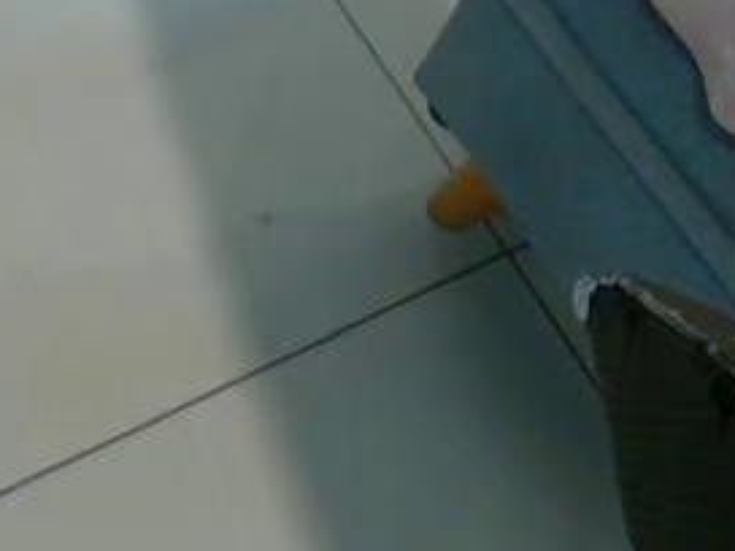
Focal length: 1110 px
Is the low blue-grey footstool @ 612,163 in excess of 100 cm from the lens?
no
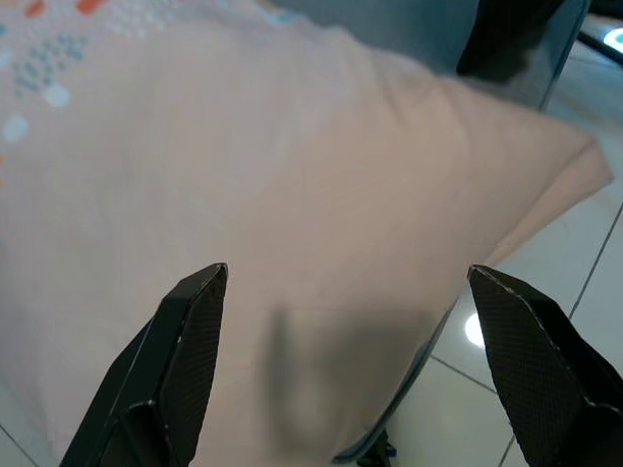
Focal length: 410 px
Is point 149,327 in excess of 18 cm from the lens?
no
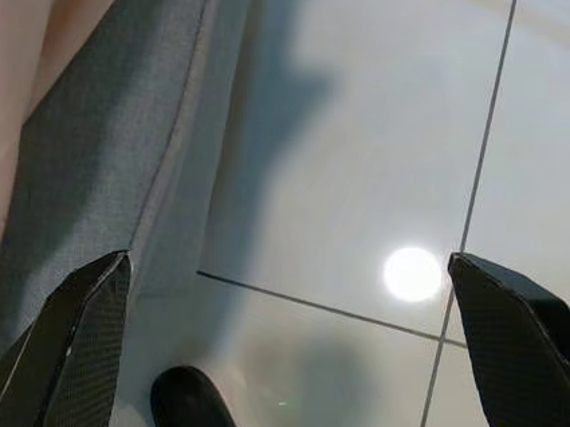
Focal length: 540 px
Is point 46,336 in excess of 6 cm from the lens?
yes
